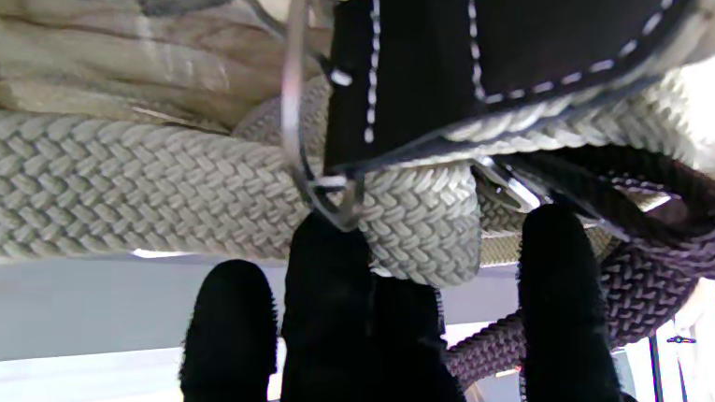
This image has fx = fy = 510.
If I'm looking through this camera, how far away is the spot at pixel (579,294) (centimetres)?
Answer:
That's 10.1 centimetres.
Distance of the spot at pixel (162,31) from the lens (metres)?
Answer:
0.122 metres from the camera.
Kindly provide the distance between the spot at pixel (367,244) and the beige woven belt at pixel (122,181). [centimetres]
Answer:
approx 5.3 centimetres
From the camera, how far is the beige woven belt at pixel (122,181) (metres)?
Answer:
About 0.117 metres.
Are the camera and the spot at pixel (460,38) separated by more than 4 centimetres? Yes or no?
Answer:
Yes.
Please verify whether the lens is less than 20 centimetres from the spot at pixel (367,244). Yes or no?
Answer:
Yes.
